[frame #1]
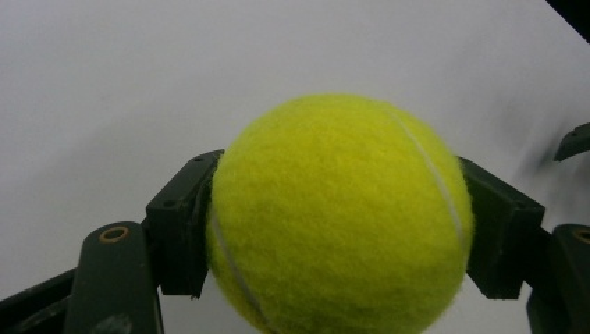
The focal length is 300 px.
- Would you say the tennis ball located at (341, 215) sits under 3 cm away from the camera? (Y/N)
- N
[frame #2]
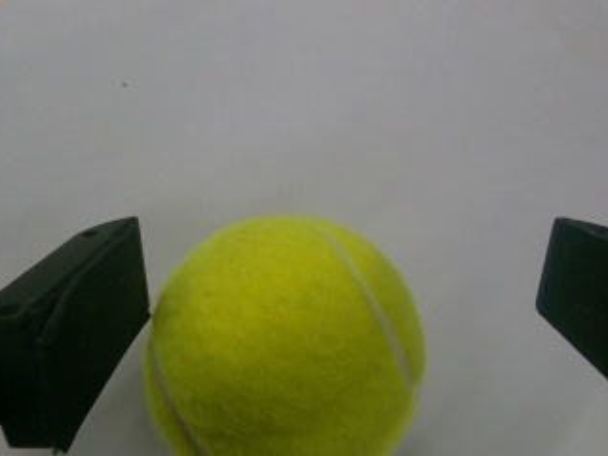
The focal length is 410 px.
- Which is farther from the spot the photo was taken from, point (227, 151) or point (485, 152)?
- Point (485, 152)
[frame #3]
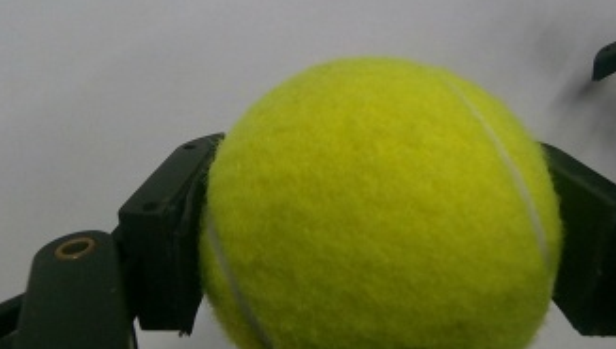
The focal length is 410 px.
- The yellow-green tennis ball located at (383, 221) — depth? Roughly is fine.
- 5 cm
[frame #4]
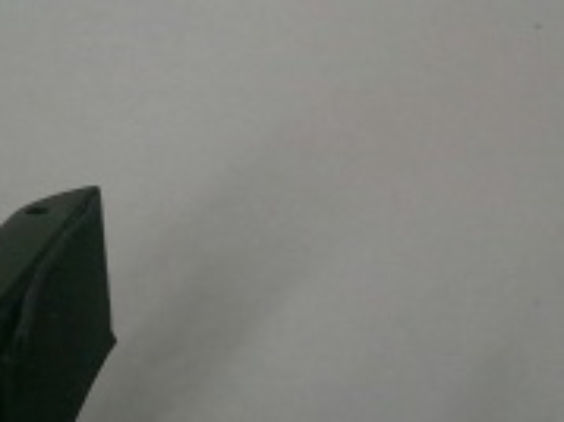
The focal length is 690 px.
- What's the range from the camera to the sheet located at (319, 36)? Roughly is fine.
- 20 cm
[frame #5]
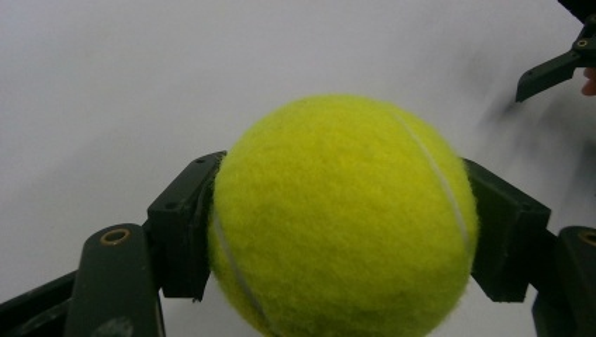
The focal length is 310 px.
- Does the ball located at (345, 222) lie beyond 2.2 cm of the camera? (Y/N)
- Y
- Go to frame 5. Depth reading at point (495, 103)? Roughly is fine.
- 26 cm
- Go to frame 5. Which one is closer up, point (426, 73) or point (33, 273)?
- Point (33, 273)
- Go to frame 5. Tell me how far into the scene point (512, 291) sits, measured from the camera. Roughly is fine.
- 8 cm
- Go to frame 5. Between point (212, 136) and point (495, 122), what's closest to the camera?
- Point (212, 136)
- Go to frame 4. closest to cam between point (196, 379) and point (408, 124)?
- Point (196, 379)
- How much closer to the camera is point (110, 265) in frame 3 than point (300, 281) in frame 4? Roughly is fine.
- 10 cm
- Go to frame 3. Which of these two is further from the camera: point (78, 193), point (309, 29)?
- Point (309, 29)
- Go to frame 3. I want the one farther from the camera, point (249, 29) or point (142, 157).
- Point (249, 29)
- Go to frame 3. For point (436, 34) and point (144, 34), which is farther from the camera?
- Point (436, 34)
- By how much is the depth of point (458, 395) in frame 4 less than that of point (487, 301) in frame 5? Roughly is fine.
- 4 cm
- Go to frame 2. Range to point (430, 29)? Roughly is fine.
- 21 cm
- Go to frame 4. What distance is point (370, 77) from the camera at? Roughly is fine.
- 20 cm
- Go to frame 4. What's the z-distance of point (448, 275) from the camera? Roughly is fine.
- 18 cm
